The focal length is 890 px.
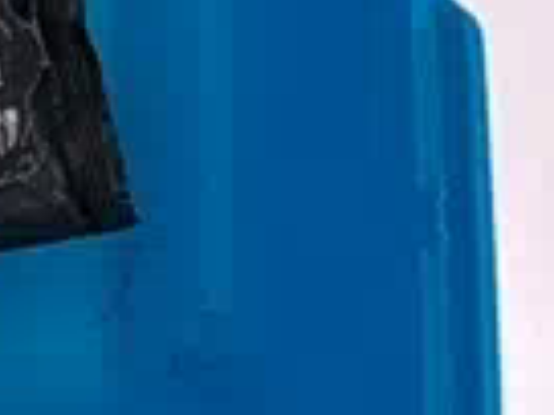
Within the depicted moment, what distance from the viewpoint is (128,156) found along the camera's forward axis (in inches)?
9.47

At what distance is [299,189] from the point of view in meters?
0.233

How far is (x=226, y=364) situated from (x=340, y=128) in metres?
0.072

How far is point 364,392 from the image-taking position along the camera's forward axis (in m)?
0.220

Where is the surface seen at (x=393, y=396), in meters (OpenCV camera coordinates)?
(0.025, 0.043, 0.216)

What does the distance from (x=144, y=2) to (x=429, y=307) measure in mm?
112

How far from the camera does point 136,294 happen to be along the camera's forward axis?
24.2cm

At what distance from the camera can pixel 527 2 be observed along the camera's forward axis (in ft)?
1.131

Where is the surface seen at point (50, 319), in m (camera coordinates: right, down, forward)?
(-0.059, 0.029, 0.228)

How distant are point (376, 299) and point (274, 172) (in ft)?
0.144

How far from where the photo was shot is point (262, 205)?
0.241m

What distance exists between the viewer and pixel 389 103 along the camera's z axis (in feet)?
0.698

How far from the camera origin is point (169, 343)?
246mm

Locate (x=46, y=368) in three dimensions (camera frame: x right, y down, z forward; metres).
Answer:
(-0.060, 0.042, 0.227)

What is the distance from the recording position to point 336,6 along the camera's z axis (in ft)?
0.726

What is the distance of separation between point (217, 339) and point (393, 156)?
7.3 centimetres

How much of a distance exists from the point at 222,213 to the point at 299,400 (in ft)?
0.178
